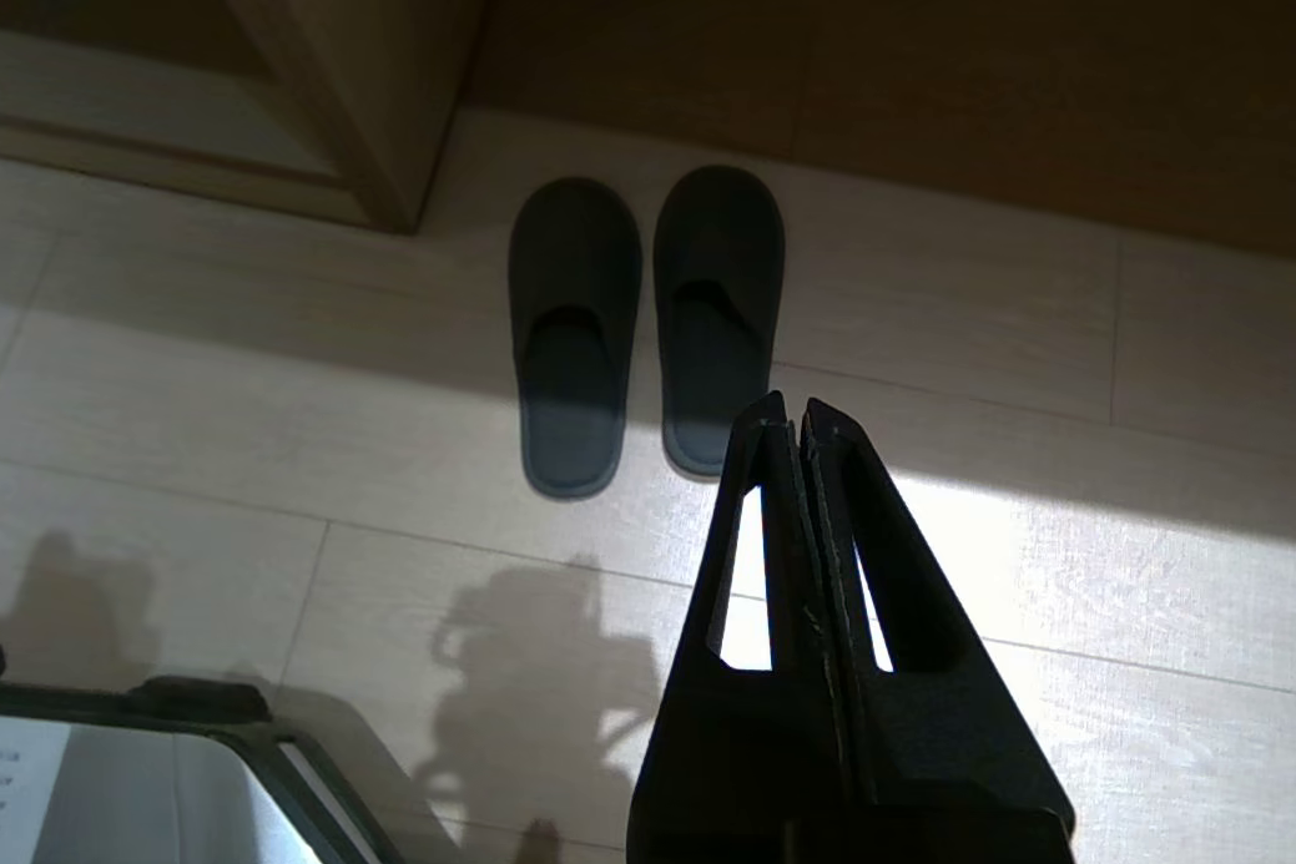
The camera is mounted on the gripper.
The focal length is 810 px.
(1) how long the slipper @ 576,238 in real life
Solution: Approximately 0.269m
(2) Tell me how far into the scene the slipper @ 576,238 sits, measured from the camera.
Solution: Approximately 0.646m
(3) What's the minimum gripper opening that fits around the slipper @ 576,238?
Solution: Approximately 0.097m
